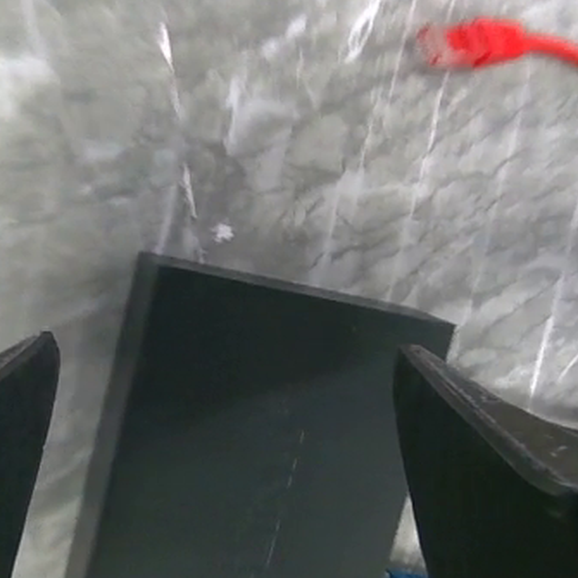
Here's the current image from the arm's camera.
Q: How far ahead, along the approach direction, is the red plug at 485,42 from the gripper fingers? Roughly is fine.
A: 0.13 metres
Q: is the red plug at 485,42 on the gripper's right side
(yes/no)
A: Yes
